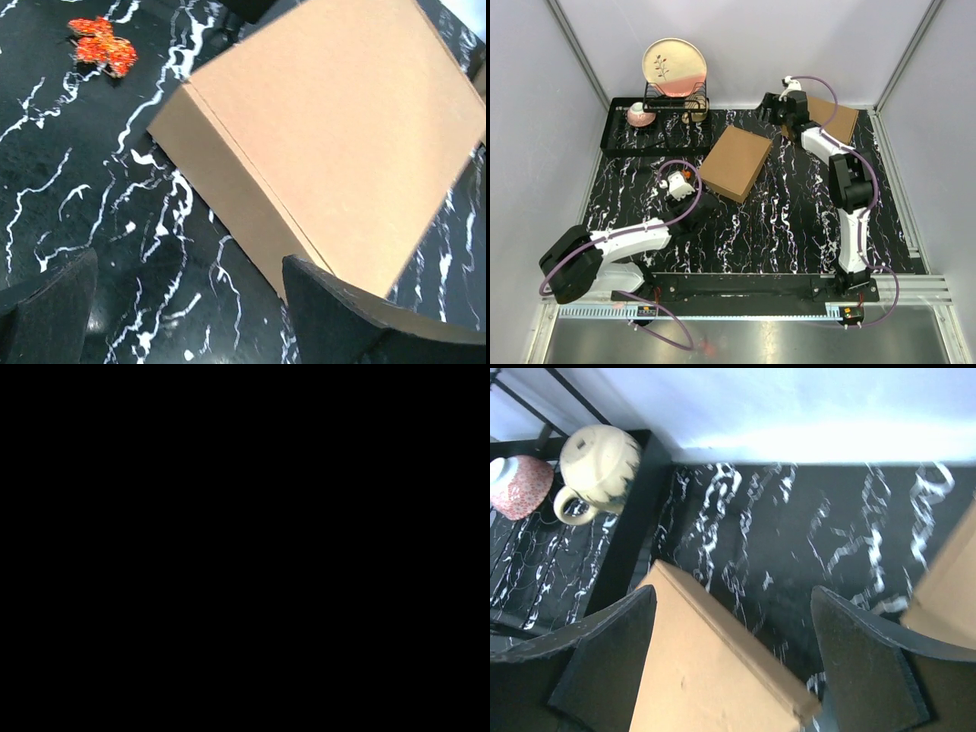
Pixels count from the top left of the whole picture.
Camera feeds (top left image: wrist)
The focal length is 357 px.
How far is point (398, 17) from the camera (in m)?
0.29
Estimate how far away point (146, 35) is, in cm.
26.0
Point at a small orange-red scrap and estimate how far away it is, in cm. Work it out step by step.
Location: (104, 46)
Edge pixels: (72, 18), (126, 73)
Size in pixels = √((126 - 72)² + (73 - 18)²) = 77 px
Real size ≈ 4.8 cm
Distance from the camera = focal length × real size / size in pixels = 357 × 4.8 / 77 = 22.3 cm
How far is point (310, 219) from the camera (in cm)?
21.0
